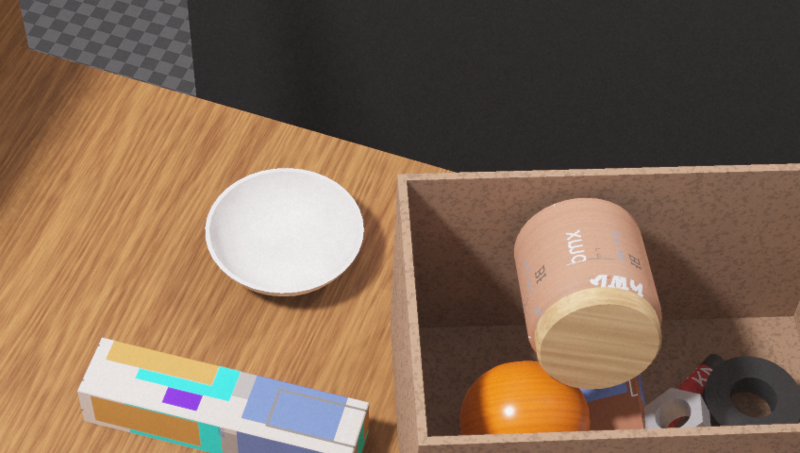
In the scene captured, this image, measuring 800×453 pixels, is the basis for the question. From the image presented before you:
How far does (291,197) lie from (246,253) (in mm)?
56

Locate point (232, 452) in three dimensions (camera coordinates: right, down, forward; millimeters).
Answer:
(-113, 152, 1104)

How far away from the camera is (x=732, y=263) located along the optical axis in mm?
1139

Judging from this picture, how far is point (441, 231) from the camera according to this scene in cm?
109.0

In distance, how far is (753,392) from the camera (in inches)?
44.77

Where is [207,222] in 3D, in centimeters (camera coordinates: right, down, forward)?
(-14.1, -0.3, 119.4)

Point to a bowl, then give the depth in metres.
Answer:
(284, 231), 1.227 metres

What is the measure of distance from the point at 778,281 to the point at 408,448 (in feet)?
1.04

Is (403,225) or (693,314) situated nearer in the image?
(403,225)

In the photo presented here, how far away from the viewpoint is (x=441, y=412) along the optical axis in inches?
44.68

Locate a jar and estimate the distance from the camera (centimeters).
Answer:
(588, 293), 99.2 centimeters

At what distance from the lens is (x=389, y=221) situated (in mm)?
1241

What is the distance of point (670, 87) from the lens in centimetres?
160.1

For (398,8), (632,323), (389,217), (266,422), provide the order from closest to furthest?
(632,323) → (266,422) → (389,217) → (398,8)

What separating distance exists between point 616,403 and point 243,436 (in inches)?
9.76

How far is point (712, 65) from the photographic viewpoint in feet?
5.12

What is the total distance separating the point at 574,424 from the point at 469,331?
0.17m

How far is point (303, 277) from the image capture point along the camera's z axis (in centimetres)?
120.1

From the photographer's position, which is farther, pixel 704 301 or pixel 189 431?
pixel 704 301
